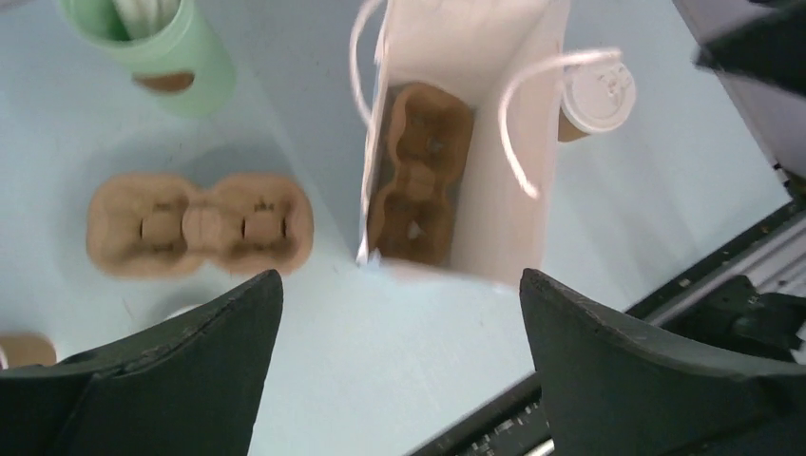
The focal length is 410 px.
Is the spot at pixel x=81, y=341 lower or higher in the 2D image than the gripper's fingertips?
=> In the 2D image, the spot at pixel x=81, y=341 appears lower than the gripper's fingertips.
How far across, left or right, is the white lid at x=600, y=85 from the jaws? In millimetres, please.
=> To be in line with the white lid at x=600, y=85, the fingertips should slide 225 mm right.
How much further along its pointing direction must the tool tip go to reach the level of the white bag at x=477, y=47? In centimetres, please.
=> Only counting the approach direction, the white bag at x=477, y=47 is forward of the fingertip plane by 29.9 cm.
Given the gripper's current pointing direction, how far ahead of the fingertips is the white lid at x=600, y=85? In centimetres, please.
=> To be level with the white lid at x=600, y=85, the gripper must still advance 33.9 cm.
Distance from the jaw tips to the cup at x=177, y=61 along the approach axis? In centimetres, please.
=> For the fingertips to be even with the cup at x=177, y=61, the arm must advance 29.6 cm.
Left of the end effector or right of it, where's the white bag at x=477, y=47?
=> The lateral correction needed for the white bag at x=477, y=47 is to the right.
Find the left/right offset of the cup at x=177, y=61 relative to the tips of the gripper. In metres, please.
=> Centering the tool tip on the cup at x=177, y=61 calls for a sideways translation of 0.219 m left.
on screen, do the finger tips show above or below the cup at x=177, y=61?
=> In the picture, the finger tips are below the cup at x=177, y=61.
